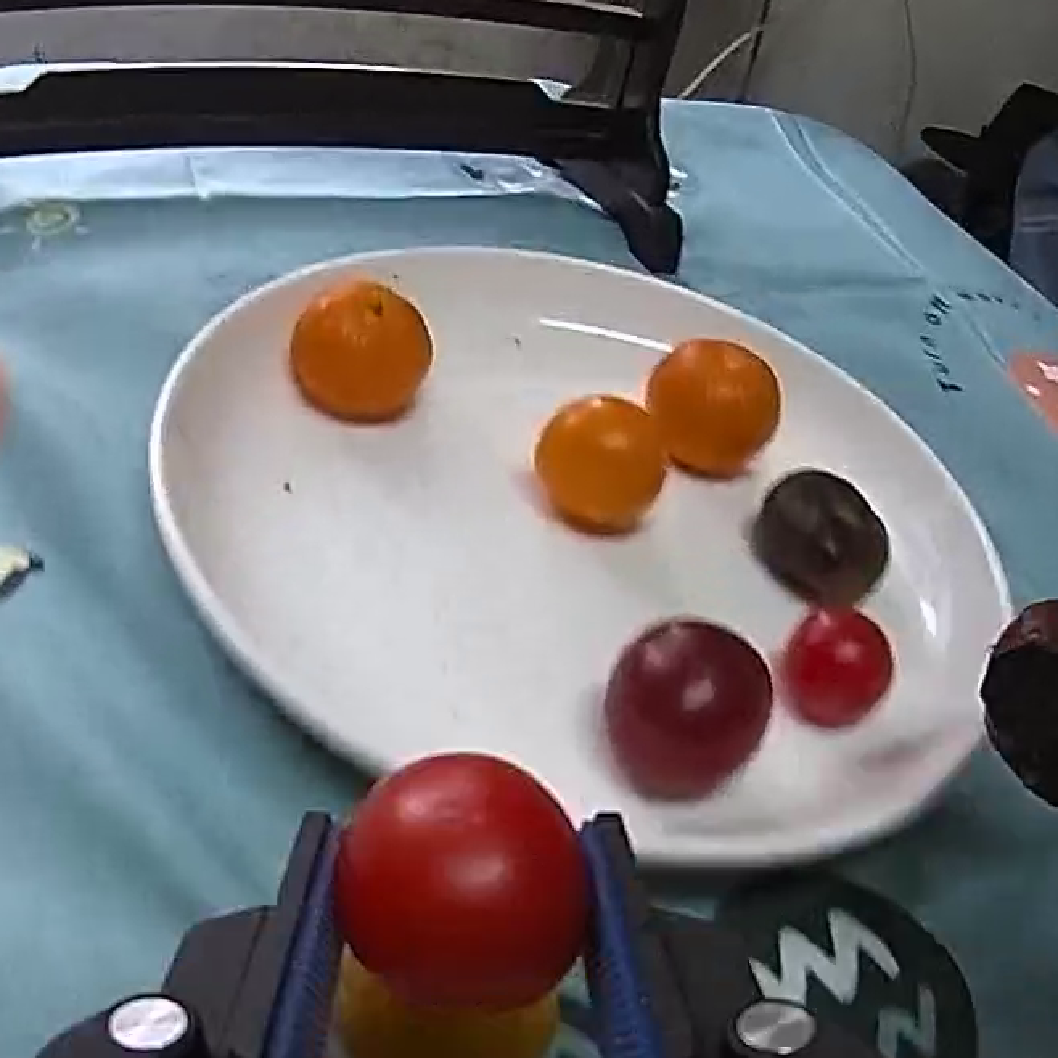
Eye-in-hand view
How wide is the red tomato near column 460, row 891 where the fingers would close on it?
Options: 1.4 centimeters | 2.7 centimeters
2.7 centimeters
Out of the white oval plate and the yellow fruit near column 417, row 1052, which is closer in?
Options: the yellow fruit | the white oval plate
the yellow fruit
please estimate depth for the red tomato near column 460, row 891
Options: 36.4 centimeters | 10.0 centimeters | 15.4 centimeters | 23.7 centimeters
10.0 centimeters
